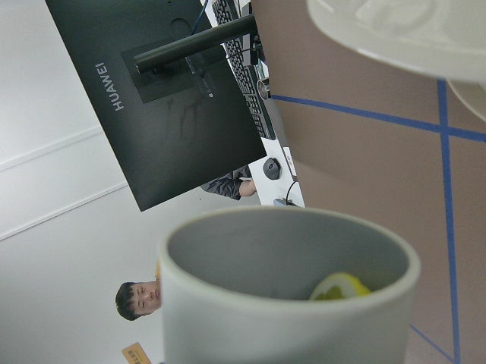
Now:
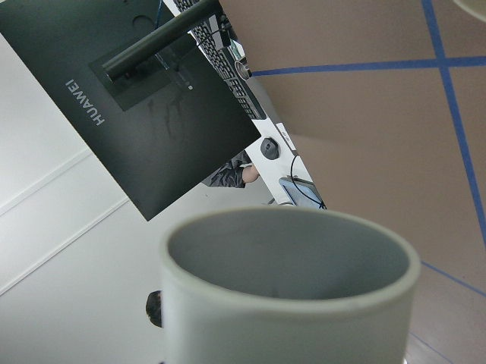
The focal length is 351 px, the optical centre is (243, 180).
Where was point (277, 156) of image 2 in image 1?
[277, 177]
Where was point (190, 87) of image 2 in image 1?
[210, 95]
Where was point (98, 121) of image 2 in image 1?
[117, 107]
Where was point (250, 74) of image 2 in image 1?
[270, 96]
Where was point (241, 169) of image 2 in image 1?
[240, 182]
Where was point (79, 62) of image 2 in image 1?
[113, 48]
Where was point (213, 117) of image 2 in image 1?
[225, 128]
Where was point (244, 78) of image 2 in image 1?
[262, 97]
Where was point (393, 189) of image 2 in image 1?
hidden
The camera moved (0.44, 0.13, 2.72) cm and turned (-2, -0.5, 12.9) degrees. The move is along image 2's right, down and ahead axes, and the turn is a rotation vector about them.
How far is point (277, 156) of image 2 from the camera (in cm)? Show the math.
In image 1: (277, 177)
Lens distortion: small
With the camera's turn undone = (277, 177) rotated by (2, 0.5, -12.9) degrees = (277, 157)
Parallax in y = 157 - 156 = 1 px, too small to triangulate
Estimated depth ≈ 120.3 cm
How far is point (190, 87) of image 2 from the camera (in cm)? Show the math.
In image 1: (210, 95)
Lens distortion: small
With the camera's turn undone = (210, 95) rotated by (2, 0.5, -12.9) degrees = (193, 91)
Parallax in y = 91 - 87 = 4 px, too small to triangulate
Estimated depth ≈ 76.3 cm
